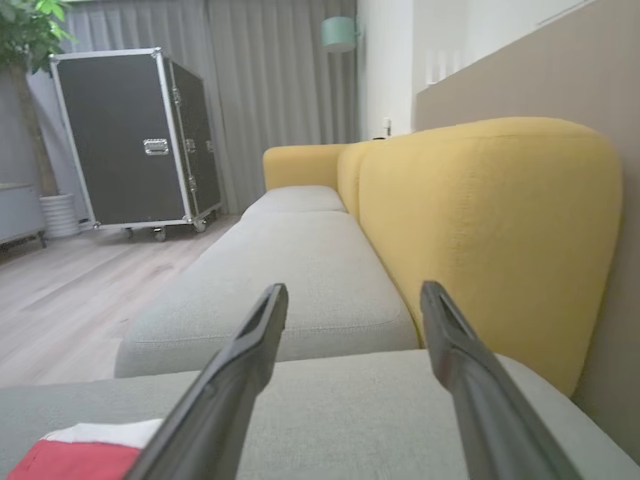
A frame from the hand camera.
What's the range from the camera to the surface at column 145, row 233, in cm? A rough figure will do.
The camera is 293 cm from the surface at column 145, row 233.

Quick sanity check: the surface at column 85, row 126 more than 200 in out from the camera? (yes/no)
No.

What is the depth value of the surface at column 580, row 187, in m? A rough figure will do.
About 0.47 m.

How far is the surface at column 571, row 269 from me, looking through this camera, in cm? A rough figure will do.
I'd say 50 cm.

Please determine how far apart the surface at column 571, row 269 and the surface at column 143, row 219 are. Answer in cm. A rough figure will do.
About 268 cm, straight-line.

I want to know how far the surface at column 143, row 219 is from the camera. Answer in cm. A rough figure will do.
It's 255 cm away.

